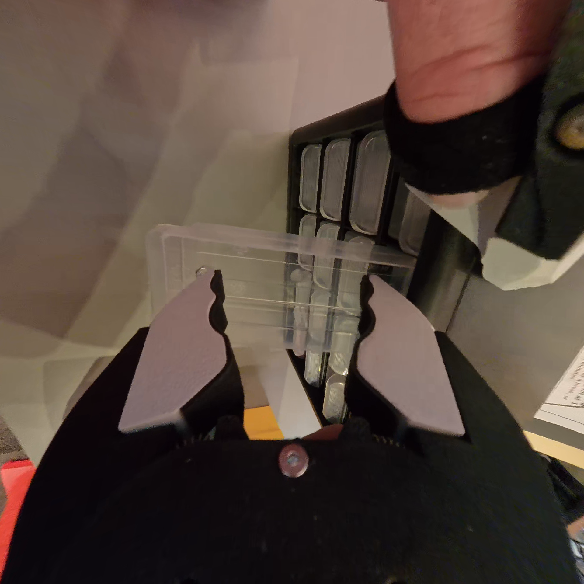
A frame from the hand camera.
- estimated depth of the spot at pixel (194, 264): 5 in
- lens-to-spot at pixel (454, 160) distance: 2 in
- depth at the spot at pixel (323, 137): 7 in
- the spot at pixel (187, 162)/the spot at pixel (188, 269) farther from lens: The spot at pixel (187, 162)
